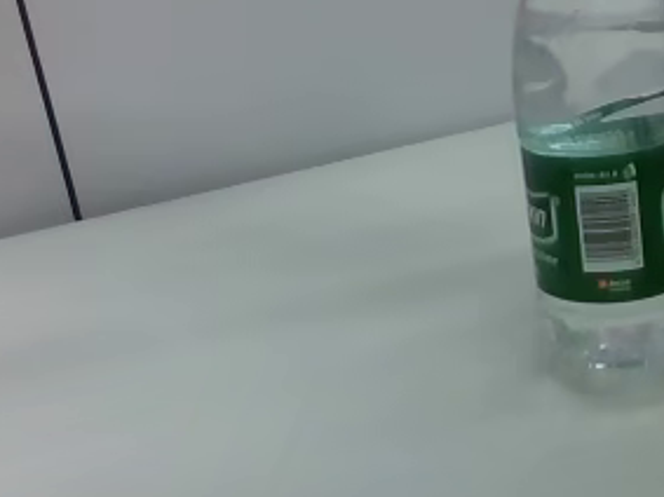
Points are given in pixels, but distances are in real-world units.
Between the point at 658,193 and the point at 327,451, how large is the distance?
0.152m

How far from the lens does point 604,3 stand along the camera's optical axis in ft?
1.546

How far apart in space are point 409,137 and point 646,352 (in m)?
0.444

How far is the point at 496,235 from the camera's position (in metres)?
0.719

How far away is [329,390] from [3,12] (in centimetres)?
37.6

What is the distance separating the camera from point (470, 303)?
636 mm

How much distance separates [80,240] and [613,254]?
41.6 cm

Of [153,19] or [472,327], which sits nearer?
[472,327]

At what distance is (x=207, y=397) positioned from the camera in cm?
58.4

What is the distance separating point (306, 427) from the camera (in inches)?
21.21

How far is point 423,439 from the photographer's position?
513 millimetres

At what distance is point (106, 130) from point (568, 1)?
1.481 feet

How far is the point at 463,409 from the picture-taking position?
1.741ft

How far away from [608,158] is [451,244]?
9.53 inches

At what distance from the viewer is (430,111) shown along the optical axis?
92.1 cm

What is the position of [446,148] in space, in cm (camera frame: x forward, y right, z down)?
(89.4, 7.2, -6.3)

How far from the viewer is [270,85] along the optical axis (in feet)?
2.924

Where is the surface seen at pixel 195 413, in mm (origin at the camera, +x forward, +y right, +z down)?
(571, -54, 66)

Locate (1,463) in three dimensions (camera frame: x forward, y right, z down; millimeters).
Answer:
(558, -125, 82)
